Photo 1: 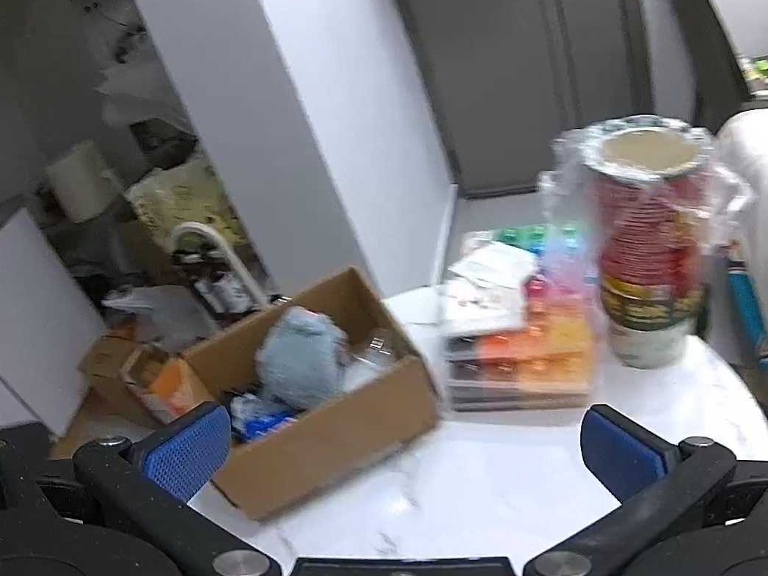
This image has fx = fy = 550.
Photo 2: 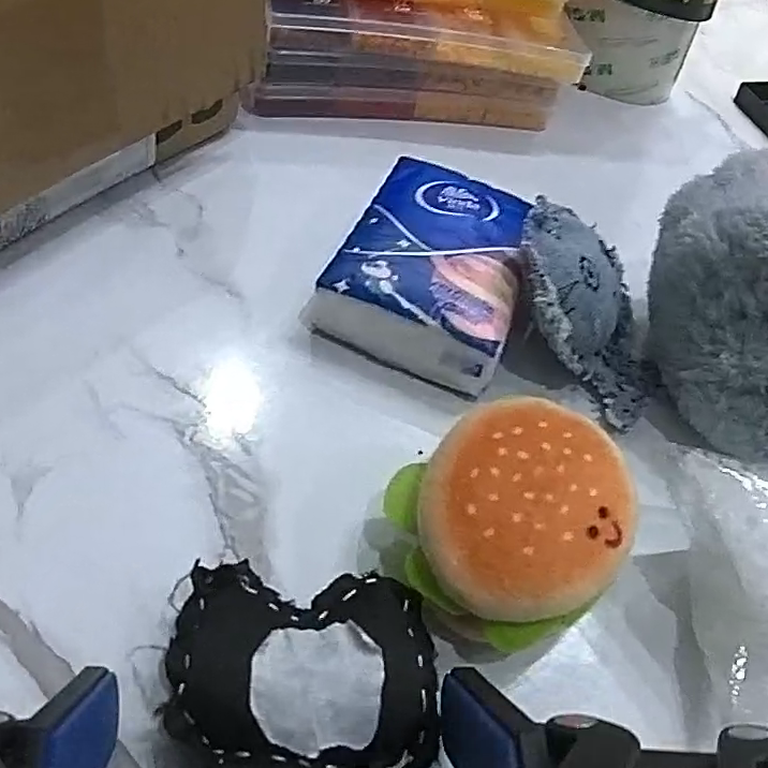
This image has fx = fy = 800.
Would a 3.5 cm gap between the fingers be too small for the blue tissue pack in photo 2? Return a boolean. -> true
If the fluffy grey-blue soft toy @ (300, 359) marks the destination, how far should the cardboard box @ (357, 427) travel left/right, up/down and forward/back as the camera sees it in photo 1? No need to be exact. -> left by 6 cm, then up by 5 cm, then forward by 5 cm
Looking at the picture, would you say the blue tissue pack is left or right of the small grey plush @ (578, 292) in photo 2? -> left
